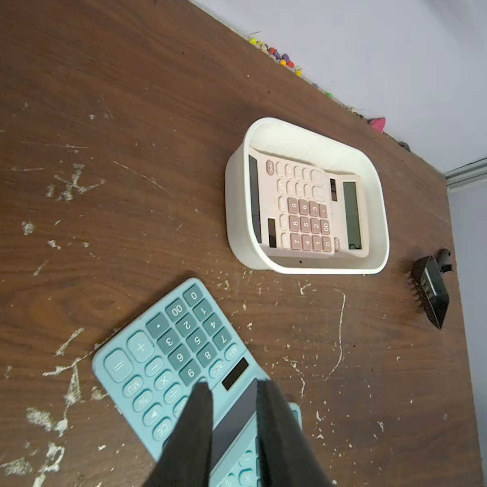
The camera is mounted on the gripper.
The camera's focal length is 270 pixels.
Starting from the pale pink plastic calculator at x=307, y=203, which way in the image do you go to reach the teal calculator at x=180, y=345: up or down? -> Down.
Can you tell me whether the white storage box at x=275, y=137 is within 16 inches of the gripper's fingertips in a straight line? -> Yes.
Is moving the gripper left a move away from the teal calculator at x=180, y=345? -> No.
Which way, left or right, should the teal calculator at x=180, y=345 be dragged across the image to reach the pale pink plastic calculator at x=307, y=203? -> Right.
